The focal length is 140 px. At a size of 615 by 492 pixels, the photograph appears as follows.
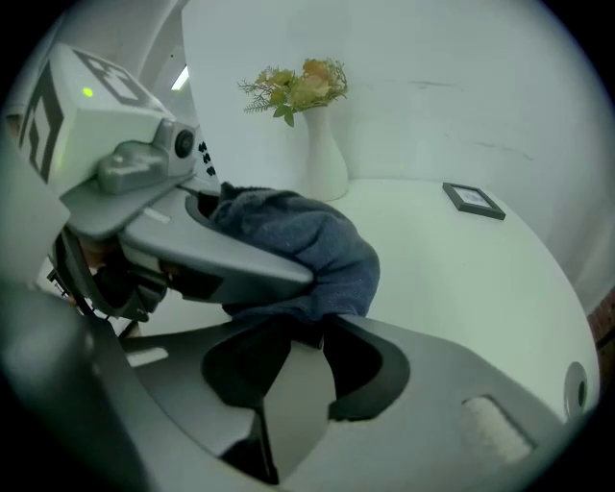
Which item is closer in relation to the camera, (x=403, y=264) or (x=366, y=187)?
(x=403, y=264)

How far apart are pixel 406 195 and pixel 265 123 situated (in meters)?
0.545

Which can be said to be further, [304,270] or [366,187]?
[366,187]

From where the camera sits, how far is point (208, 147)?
24.89 inches

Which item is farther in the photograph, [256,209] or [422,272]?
[422,272]

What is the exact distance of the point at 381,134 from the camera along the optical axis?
0.335 metres

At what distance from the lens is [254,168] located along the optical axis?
0.601 metres

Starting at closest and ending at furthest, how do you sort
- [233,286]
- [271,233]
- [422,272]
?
[233,286]
[271,233]
[422,272]

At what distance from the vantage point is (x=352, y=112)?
33.2 cm

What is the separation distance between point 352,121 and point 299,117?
177 millimetres

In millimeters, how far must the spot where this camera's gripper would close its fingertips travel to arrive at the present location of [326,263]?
46

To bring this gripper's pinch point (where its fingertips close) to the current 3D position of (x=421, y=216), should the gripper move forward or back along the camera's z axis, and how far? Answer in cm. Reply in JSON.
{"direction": "forward", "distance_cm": 10.4}

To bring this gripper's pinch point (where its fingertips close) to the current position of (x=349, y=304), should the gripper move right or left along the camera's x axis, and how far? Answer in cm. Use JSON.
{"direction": "right", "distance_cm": 3.5}

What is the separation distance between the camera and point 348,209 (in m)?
0.277

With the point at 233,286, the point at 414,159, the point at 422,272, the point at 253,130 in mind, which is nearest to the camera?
the point at 233,286

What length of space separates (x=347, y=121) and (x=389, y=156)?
16.4cm

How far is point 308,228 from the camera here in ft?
0.298

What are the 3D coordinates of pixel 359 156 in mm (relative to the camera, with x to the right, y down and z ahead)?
(161, -270, 401)

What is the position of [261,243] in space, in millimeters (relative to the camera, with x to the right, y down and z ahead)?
(-27, 1, 81)

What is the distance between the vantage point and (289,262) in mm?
83

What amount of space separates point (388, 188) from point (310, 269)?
13.73 inches

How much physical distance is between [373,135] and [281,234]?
457 mm

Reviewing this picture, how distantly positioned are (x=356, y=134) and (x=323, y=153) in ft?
0.676

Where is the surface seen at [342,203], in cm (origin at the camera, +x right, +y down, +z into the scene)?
(7.5, -8.5, 30.6)

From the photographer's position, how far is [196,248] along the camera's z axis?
48 millimetres

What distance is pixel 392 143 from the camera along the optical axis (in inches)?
13.31

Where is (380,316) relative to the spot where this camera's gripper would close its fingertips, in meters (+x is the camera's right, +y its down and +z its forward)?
(0.069, 0.011, 0.003)
